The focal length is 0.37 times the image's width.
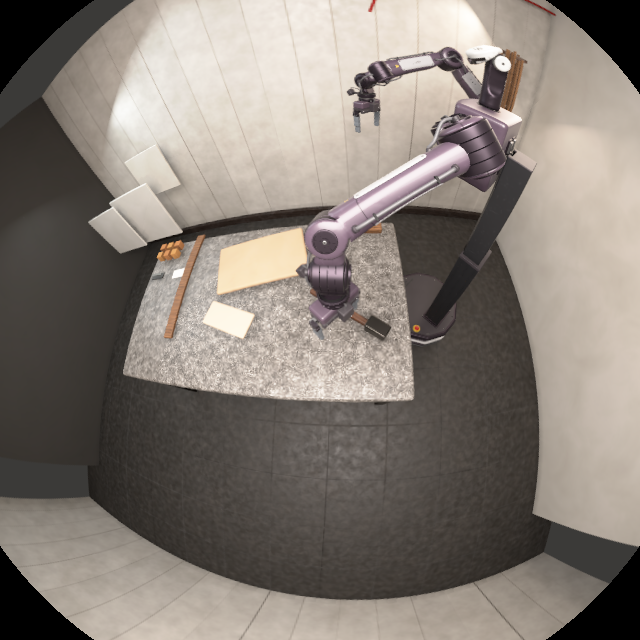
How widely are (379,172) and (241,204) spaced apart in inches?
57.23

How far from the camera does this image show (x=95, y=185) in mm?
1489

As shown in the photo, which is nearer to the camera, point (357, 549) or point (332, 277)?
point (332, 277)

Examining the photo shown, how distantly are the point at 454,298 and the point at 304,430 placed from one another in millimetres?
1278

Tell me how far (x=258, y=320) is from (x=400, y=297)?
2.170ft

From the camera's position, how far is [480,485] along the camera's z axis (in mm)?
1153

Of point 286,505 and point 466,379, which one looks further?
point 466,379

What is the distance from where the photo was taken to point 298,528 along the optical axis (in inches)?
48.07

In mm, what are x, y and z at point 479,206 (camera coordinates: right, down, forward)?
(1741, -1239, 1958)

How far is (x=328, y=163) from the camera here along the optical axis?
1784 millimetres

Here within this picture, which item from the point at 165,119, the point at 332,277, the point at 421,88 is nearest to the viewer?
the point at 332,277

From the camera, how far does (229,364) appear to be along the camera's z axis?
39.48 inches

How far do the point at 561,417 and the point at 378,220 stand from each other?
2.026m

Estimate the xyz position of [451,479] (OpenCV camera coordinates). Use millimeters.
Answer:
(935, 1134, 1227)

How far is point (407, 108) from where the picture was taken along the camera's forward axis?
120.0 cm

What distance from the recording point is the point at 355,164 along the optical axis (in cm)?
177.4

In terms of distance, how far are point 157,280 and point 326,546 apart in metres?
2.199

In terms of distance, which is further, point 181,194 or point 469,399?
point 181,194

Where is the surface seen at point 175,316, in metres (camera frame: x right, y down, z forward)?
(-0.794, -0.019, 1.131)

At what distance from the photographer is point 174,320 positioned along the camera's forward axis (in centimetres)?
112.2

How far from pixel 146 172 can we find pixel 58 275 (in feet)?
4.464

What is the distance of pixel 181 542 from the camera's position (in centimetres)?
115.8

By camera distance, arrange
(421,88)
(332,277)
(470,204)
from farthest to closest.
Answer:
(470,204), (421,88), (332,277)
